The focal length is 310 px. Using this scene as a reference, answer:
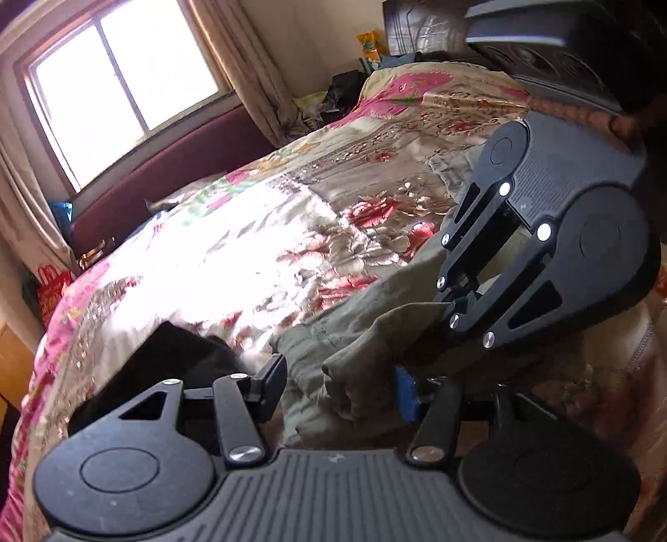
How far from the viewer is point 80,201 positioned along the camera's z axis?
163.9 cm

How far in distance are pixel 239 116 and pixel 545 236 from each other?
2293 mm

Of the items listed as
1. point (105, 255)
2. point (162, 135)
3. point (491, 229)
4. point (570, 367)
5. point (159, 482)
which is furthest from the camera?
point (162, 135)

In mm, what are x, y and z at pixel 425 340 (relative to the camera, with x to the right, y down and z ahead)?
(47, 26, 156)

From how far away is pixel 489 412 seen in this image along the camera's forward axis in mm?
84

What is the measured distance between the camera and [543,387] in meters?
0.161

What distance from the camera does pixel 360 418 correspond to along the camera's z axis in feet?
0.464

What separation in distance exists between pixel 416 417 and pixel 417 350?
66mm

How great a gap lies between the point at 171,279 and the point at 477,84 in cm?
103.2

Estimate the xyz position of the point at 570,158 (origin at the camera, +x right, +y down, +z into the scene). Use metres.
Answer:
(0.094, -0.053, 0.090)

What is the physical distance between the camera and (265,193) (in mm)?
754

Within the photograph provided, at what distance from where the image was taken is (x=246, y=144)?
198.3cm

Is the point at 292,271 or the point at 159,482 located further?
the point at 292,271

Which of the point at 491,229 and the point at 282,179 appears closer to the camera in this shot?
the point at 491,229

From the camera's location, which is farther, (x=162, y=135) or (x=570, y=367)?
(x=162, y=135)

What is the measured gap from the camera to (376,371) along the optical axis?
146mm

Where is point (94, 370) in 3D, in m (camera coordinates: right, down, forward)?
(-0.415, 0.140, 0.403)

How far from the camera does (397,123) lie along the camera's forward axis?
0.830 meters

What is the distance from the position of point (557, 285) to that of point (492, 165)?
0.085 meters

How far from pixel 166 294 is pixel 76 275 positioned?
183.2 cm

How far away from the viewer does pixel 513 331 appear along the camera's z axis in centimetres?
10.6

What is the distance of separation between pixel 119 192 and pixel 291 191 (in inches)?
69.86

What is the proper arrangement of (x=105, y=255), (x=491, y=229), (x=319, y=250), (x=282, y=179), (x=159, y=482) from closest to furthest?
(x=159, y=482), (x=491, y=229), (x=319, y=250), (x=282, y=179), (x=105, y=255)
